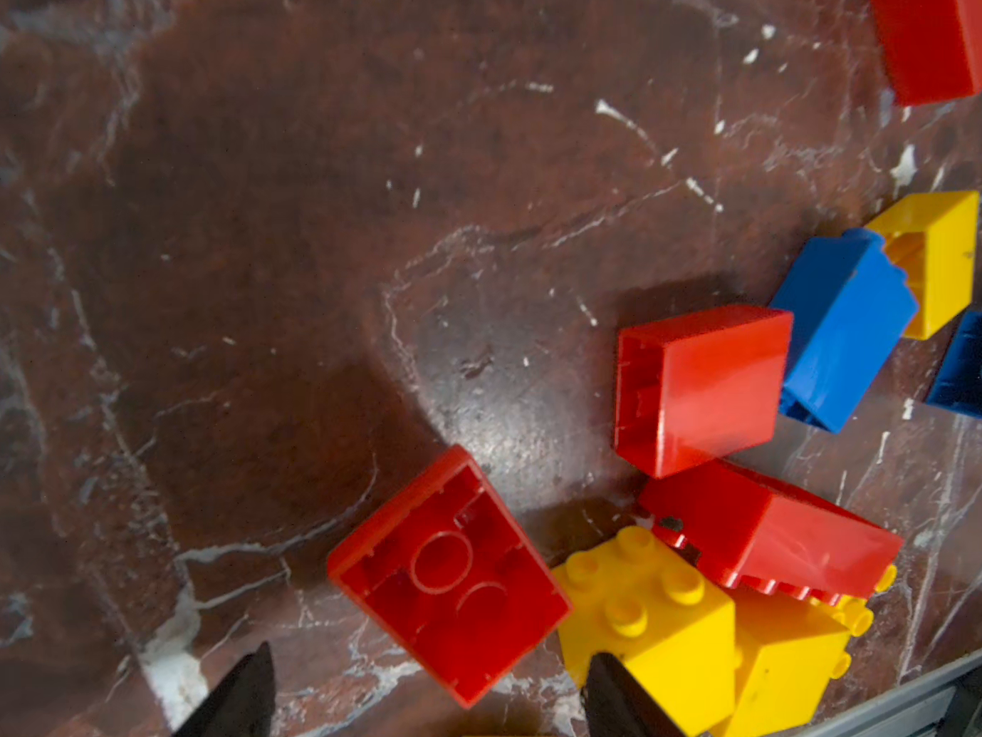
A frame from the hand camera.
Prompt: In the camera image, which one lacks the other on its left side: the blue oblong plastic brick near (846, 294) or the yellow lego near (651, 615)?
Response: the yellow lego

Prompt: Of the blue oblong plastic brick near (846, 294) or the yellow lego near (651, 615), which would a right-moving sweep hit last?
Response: the blue oblong plastic brick

